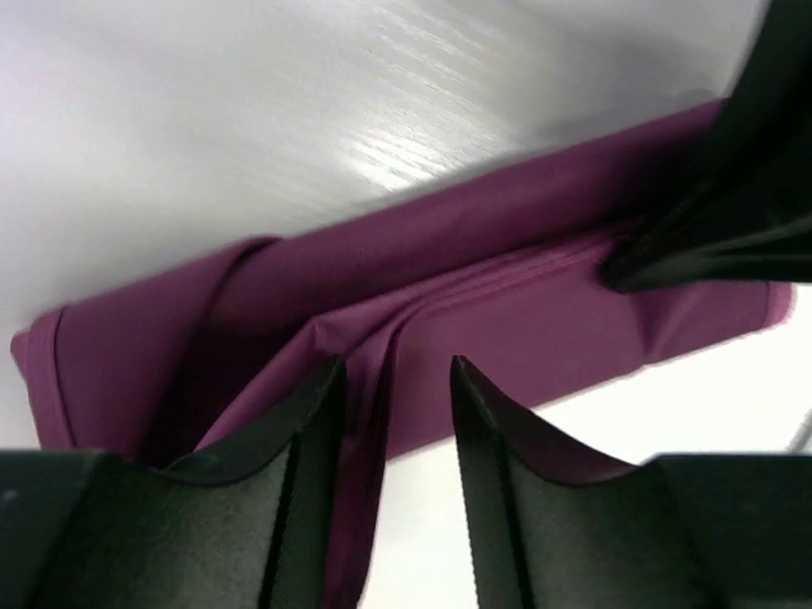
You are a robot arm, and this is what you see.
<question>How far does the camera sit from the case near column 533, row 317?
(A) 8.8 cm (B) 17.9 cm</question>
<answer>B</answer>
<question>Is it a move to the right to line the TCP up with the case near column 533, row 317?
(A) Yes (B) No</question>
<answer>A</answer>
